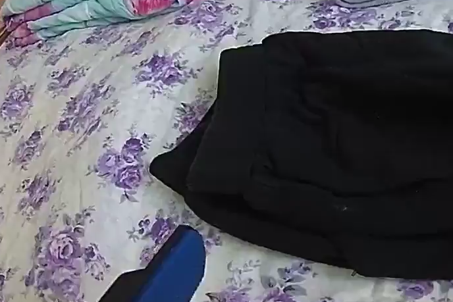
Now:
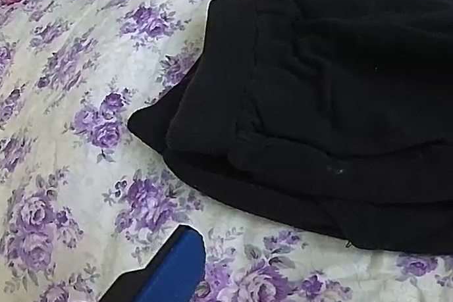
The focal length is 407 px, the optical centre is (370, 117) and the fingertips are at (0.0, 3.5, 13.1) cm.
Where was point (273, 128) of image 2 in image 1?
[284, 170]
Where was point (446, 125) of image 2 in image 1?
[441, 163]
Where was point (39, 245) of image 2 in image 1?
[68, 277]
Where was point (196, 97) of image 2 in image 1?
[212, 142]
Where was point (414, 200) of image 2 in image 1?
[412, 233]
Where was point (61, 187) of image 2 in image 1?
[88, 225]
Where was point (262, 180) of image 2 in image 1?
[276, 218]
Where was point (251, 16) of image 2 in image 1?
[260, 67]
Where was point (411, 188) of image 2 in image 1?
[409, 222]
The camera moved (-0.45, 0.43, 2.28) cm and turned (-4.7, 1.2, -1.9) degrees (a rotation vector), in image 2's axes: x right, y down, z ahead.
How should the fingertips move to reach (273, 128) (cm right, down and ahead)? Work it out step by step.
Match in image 1: (284, 170)
Lens distortion: small
Without the rotation = (284, 170) rotated by (4.7, -1.2, 1.9) degrees = (275, 133)
Disparity in y = 133 − 128 = 5 px, too small to triangulate
Depth ≈ 19.2 cm
Right of the camera = (x − centre x) × depth / focal length = (273 − 370) × 19.2 / 407 = -4.6 cm
Down from the camera = (y − centre y) × depth / focal length = (128 − 117) × 19.2 / 407 = 0.5 cm
From the fingertips = (right, down, depth) − fingertips = (-4.6, 0.5, 19.2) − (0.0, 3.5, 13.1) = (-4.6, -3.0, 6.1) cm
Between the fingers? no
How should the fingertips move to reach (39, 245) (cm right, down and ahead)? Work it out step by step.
Match in image 1: (68, 277)
Lens distortion: too large to triangulate
Depth ≈ 16.9 cm
Right of the camera ≈ -19.3 cm
Down from the camera ≈ 7.5 cm
From the fingertips = (right, down, depth) − fingertips = (-19.3, 7.5, 16.9) − (0.0, 3.5, 13.1) = (-19.3, 4.0, 3.8) cm
Between the fingers? no
